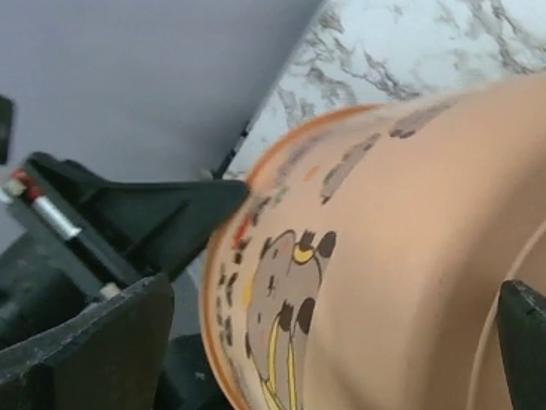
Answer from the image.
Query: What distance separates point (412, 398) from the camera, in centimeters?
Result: 13.8
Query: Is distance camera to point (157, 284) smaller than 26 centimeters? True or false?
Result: True.
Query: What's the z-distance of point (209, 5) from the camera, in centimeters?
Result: 60.0
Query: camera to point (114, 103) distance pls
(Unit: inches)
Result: 24.6
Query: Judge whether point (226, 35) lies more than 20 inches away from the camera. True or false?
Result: True.
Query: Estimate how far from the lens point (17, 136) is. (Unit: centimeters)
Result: 60.0
